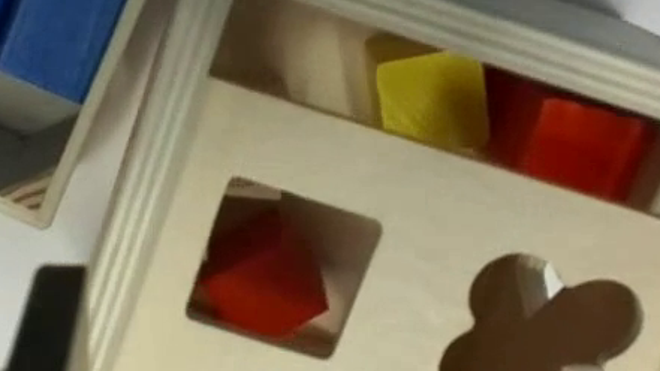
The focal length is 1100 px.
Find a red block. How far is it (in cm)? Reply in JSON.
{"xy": [563, 141], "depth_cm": 29.4}
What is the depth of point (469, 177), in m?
0.243
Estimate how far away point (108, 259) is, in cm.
23.5
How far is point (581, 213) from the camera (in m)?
0.244
